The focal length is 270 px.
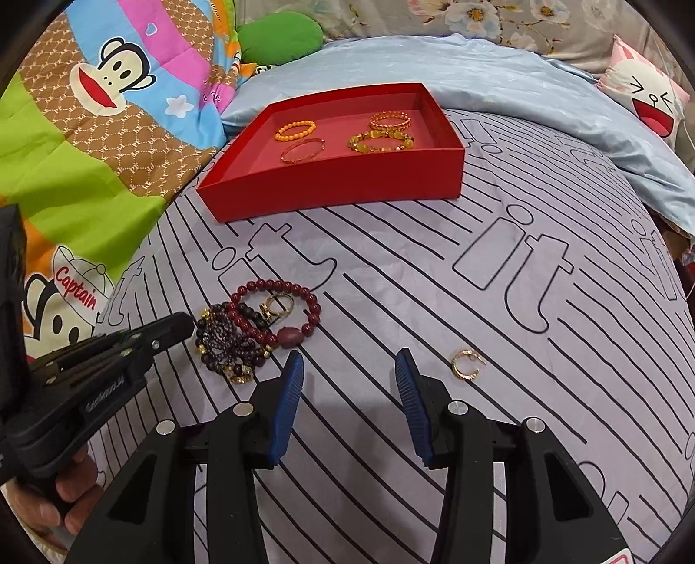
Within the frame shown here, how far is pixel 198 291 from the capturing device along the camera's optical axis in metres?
0.210

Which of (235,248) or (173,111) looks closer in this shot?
(235,248)

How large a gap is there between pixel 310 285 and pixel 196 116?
47.5 cm

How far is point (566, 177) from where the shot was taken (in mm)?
208

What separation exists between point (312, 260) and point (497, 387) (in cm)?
15.4

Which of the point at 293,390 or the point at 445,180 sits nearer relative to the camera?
the point at 293,390

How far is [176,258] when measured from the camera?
243 millimetres

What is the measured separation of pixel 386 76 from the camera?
36.6 centimetres

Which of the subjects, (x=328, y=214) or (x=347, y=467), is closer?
(x=347, y=467)

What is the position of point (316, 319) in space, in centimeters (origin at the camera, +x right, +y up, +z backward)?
(-2.0, -1.7, -17.2)

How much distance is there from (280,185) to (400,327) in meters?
0.151

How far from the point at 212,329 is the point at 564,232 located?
29.5 cm

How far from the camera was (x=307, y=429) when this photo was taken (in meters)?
0.139

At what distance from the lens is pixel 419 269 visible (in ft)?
0.593

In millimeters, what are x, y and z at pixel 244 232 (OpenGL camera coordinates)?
(-99, 57, -239)

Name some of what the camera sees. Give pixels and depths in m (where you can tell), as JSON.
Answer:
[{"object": "cartoon monkey quilt", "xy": [87, 130]}, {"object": "dark purple bead string", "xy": [226, 342]}, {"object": "red tray", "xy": [339, 186], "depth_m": 0.209}, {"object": "small gold earring", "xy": [464, 364], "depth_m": 0.142}, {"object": "dark red bead bracelet", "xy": [291, 336]}]

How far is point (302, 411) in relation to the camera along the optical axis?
14.5 centimetres

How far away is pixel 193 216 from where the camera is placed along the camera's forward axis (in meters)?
0.277
